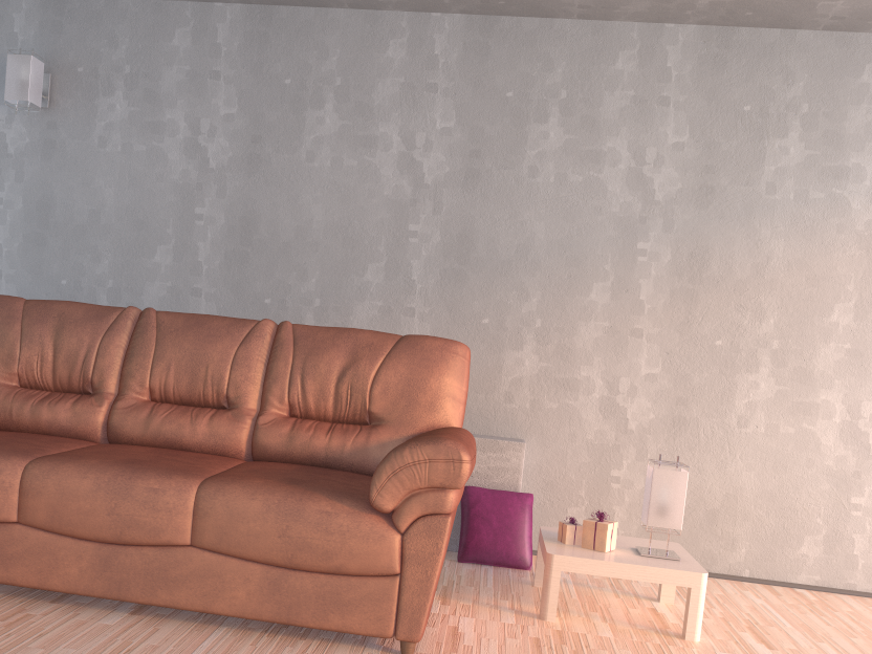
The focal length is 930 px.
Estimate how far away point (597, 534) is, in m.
3.369
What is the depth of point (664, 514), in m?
3.343
